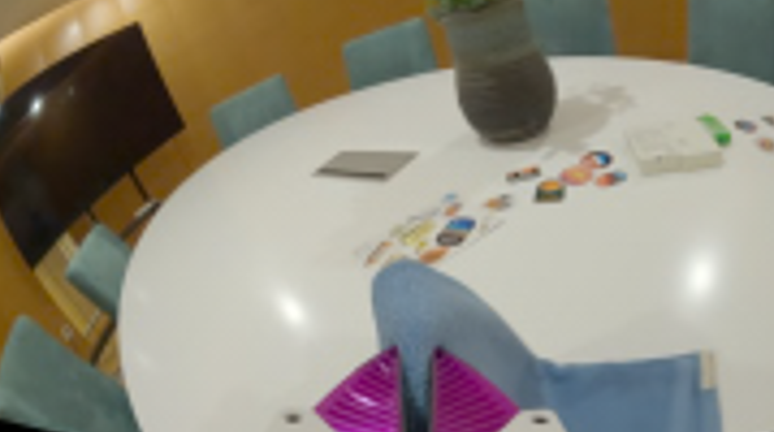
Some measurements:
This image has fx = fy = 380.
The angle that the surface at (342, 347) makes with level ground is 0 degrees.
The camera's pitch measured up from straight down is 61 degrees.
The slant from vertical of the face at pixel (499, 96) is 9 degrees.
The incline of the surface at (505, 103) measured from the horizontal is 84 degrees.
